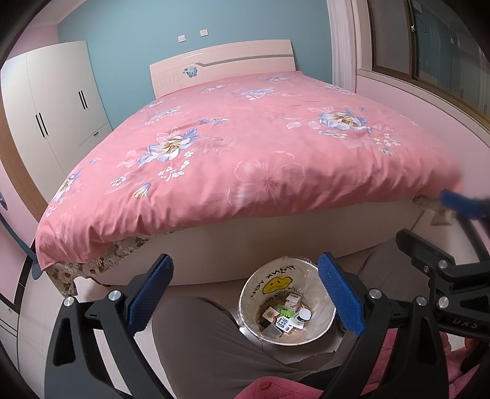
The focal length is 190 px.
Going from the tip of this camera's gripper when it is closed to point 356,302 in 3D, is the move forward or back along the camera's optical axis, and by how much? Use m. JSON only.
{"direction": "back", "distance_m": 0.061}

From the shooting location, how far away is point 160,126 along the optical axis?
2.488 feet

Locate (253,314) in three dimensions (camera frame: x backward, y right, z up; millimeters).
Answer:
(-550, 20, -369)

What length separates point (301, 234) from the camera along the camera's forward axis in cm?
57.7

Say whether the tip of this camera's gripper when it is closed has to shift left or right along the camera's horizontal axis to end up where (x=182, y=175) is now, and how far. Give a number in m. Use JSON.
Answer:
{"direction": "left", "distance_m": 0.139}

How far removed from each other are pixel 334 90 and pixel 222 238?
1.126 meters

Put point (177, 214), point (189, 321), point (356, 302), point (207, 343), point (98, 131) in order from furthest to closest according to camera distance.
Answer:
point (98, 131)
point (177, 214)
point (189, 321)
point (207, 343)
point (356, 302)

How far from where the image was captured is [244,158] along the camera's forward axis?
375 millimetres

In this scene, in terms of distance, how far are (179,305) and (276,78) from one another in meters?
1.898

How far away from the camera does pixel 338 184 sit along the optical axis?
0.353 meters

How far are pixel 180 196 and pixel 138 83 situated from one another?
2428 millimetres

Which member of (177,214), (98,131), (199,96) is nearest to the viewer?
(177,214)

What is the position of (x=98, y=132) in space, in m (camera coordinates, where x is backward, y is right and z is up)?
(-1.757, -1.976, 0.938)

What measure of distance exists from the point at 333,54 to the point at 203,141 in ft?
7.525

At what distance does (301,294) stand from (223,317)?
0.367 m

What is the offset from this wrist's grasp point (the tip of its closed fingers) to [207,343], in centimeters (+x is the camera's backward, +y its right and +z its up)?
(-8.2, -5.7, -16.7)

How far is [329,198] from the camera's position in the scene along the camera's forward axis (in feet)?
1.201

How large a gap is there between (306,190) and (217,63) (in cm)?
217.4

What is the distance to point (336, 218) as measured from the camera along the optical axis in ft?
1.776

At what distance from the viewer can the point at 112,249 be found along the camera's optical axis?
1.428ft

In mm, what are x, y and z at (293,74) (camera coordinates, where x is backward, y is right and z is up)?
(-1671, 511, 1427)

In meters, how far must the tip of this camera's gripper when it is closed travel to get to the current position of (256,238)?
0.433

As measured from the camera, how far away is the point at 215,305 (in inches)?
13.39

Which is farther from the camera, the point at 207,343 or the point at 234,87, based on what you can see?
the point at 234,87

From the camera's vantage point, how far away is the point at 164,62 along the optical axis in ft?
5.302

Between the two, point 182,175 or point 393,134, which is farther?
point 393,134

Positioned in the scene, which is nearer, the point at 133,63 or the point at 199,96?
the point at 199,96
